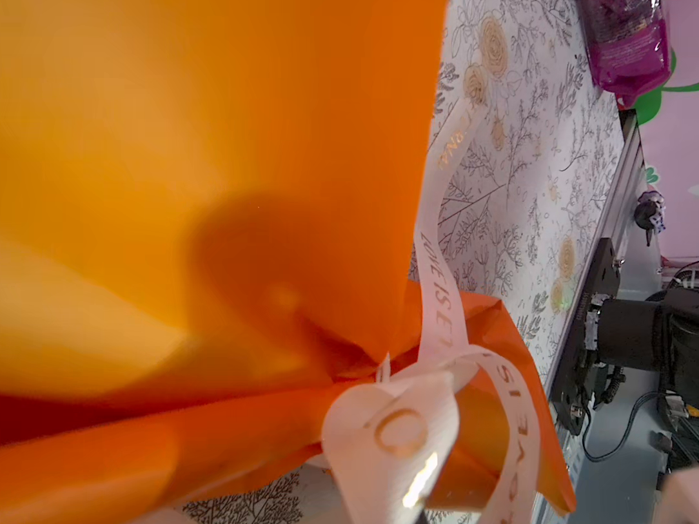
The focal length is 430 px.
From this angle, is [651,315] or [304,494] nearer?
[304,494]

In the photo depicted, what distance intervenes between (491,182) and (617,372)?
0.341m

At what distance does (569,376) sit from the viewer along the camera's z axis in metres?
0.378

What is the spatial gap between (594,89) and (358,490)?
1.616ft

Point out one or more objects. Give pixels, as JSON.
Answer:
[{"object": "bouquet", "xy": [96, 86]}]

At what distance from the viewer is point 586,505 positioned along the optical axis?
1.444 ft

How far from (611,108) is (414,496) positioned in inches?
21.45

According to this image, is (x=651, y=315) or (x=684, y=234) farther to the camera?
(x=684, y=234)

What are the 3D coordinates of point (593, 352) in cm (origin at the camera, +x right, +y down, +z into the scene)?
(24.5, 8.5, 40.8)

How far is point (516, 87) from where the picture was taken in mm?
316

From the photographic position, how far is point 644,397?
0.607 metres

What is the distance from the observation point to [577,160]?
0.406 metres

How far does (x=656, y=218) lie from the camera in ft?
1.673

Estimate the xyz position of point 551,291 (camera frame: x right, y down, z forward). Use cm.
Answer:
(18.2, 2.5, 37.0)

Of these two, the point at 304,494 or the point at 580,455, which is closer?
the point at 304,494

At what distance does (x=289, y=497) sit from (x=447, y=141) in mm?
192

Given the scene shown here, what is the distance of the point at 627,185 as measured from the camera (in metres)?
0.525

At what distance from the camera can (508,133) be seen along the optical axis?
1.010 ft
